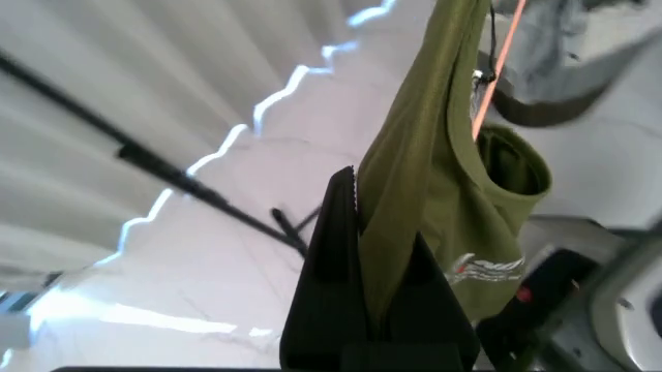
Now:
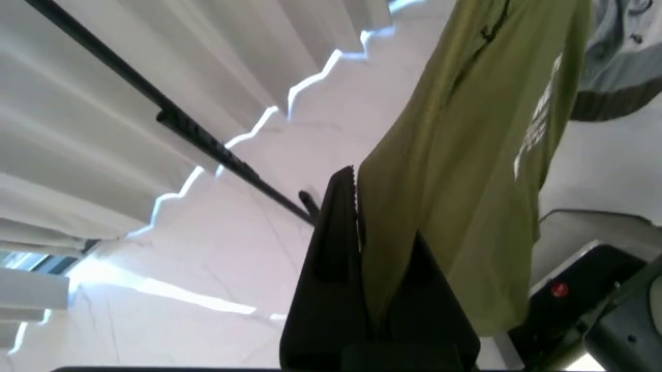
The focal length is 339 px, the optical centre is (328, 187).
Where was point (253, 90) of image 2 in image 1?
[219, 109]
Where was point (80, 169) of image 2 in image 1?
[38, 201]
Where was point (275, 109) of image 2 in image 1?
[243, 126]
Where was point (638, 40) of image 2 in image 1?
[575, 57]
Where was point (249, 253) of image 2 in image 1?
[224, 275]
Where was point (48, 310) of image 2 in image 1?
[9, 350]
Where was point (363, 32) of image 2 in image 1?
[325, 48]
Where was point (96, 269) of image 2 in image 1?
[61, 301]
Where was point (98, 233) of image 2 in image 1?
[62, 264]
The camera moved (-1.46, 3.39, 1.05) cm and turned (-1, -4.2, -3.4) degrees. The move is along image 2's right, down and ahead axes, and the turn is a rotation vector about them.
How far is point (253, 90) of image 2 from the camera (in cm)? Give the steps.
In image 1: (219, 109)
Lens distortion: small
Corrected for the turn = (219, 109) rotated by (1, 4.2, 3.4) degrees = (250, 99)
Parallax in y = 99 - 90 = 9 px, too small to triangulate
Depth by eye: about 140.0 cm
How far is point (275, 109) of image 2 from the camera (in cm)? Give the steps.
In image 1: (243, 126)
Lens distortion: small
Corrected for the turn = (243, 126) rotated by (1, 4.2, 3.4) degrees = (273, 117)
Parallax in y = 117 - 109 = 8 px, too small to triangulate
Depth by eye: about 149.2 cm
